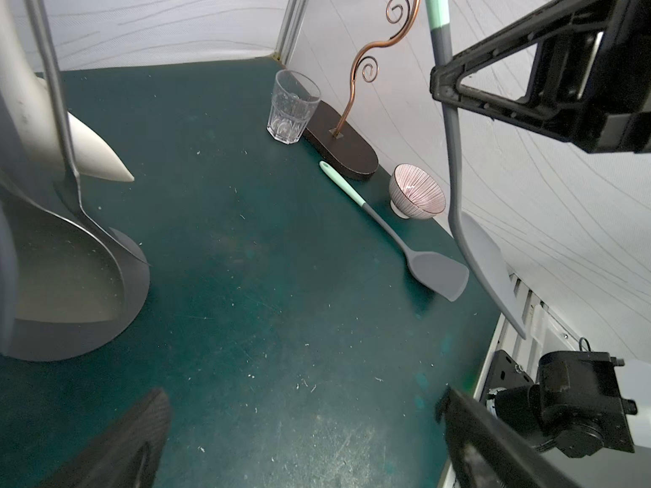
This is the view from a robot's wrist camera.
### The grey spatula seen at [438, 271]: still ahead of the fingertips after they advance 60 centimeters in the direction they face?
no

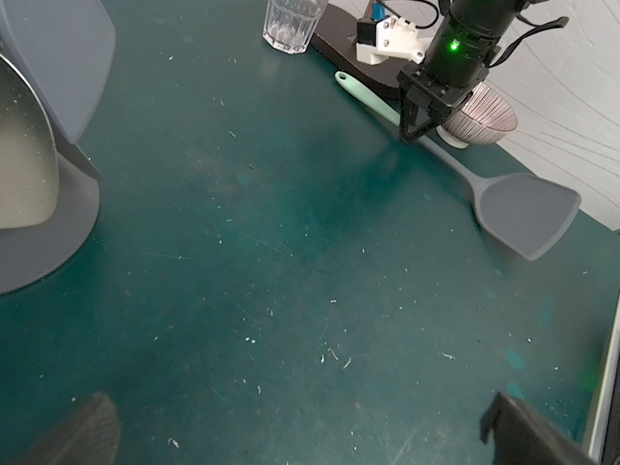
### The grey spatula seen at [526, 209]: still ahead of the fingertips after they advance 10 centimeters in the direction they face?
yes

